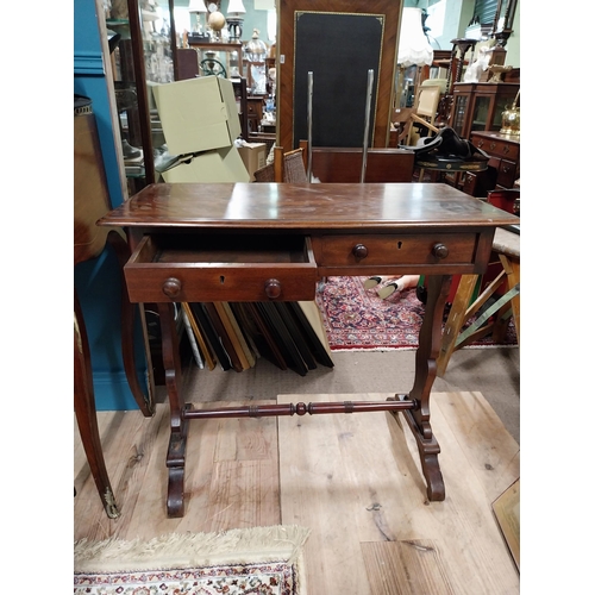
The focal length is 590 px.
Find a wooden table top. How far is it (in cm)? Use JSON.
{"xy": [305, 208], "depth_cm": 120.2}
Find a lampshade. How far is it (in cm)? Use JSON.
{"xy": [413, 41], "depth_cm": 323.7}
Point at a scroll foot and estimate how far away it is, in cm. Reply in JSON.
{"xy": [428, 459], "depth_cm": 138.4}
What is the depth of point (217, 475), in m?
1.41
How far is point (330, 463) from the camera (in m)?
1.45
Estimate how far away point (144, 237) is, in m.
1.15
